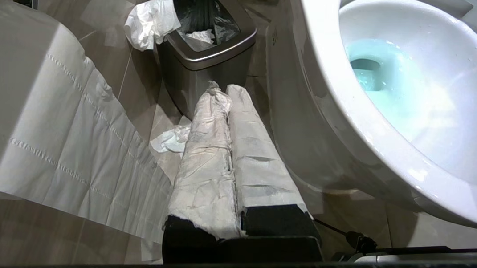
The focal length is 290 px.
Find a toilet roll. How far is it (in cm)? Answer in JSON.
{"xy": [24, 132], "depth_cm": 15.3}
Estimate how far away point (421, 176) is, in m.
0.318
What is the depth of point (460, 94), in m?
0.492
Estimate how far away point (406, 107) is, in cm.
53.6
